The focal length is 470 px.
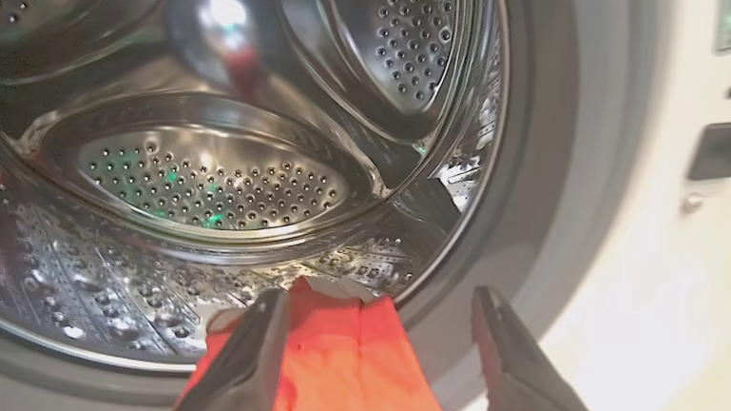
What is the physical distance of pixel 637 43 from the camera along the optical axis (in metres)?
0.142

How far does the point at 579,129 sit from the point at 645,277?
8.6 centimetres

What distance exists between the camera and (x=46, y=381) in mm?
235

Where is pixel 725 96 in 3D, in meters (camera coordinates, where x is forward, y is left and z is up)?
(0.154, -0.123, 0.038)

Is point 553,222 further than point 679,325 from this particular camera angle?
No

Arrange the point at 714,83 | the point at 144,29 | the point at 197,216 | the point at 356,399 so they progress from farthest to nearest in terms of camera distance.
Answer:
the point at 197,216 > the point at 144,29 > the point at 356,399 > the point at 714,83

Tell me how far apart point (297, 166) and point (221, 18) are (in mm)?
160

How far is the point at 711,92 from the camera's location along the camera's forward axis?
0.502ft

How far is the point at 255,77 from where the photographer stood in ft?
1.571

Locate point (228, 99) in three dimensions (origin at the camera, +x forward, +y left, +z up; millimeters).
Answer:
(484, 134, 104)

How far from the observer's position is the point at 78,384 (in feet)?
0.800

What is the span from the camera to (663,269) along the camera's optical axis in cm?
19.1

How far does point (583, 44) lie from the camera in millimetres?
138

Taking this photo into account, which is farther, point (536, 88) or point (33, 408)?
point (33, 408)

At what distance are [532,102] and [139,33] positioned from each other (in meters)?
0.391

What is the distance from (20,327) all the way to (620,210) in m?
0.302

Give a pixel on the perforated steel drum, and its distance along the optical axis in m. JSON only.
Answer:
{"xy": [207, 174], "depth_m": 0.511}

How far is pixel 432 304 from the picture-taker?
8.86 inches
